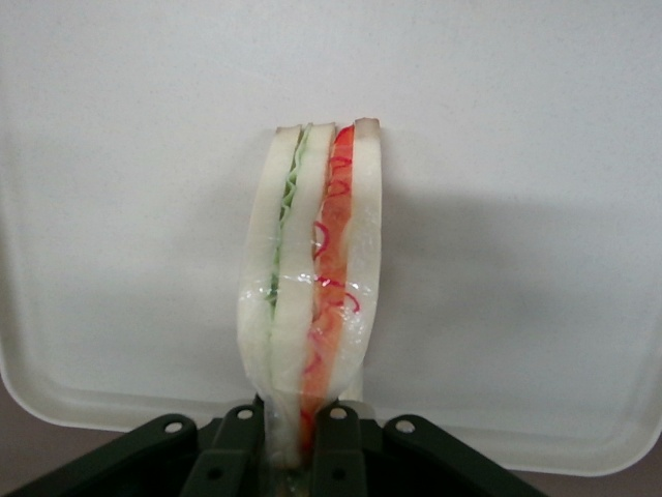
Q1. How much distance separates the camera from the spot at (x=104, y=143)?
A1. 19.7 centimetres

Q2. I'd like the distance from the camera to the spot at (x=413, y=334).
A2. 22.5 centimetres

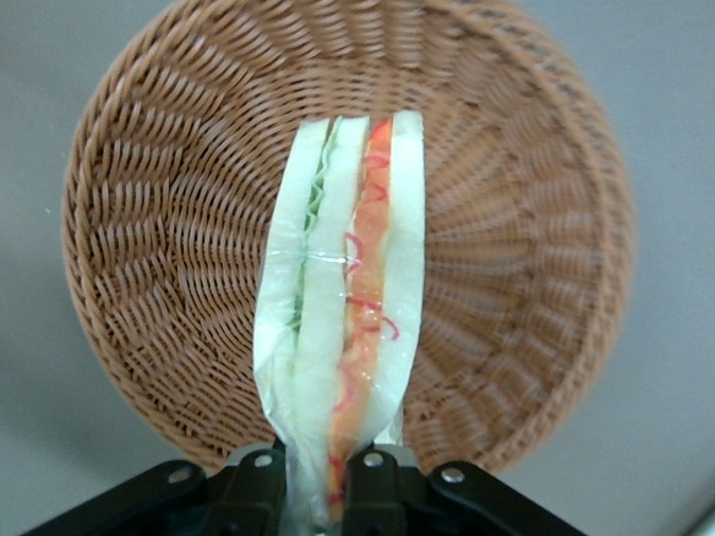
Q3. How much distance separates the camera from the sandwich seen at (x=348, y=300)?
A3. 14.9 centimetres

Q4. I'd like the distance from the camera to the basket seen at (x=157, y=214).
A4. 28.3 centimetres

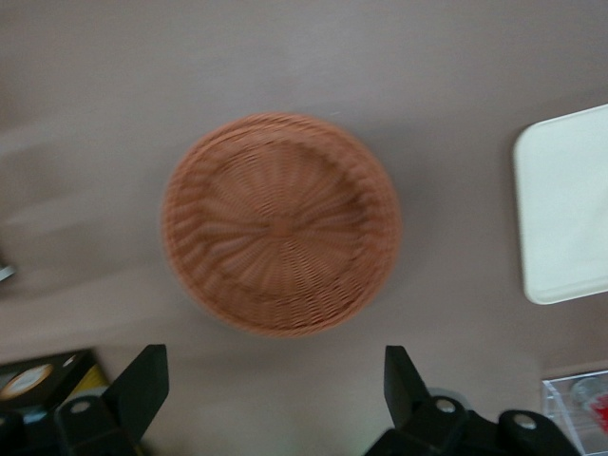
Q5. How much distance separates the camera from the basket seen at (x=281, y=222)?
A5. 49.4 centimetres

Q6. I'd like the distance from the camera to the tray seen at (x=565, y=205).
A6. 49.3 centimetres

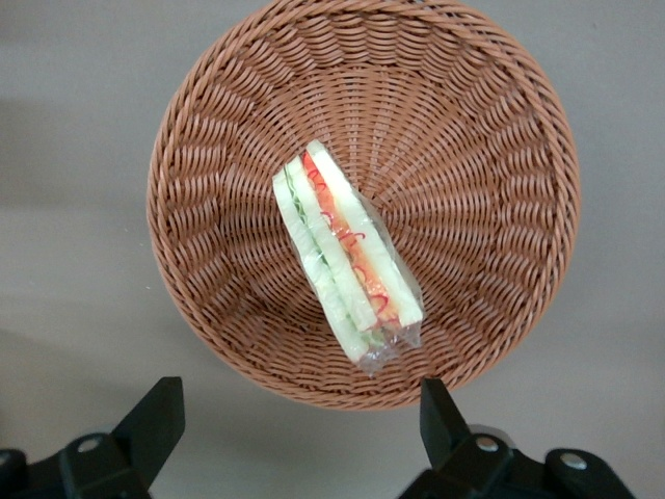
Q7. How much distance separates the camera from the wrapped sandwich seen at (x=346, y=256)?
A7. 23.7 centimetres

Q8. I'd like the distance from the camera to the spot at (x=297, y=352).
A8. 33.0 centimetres

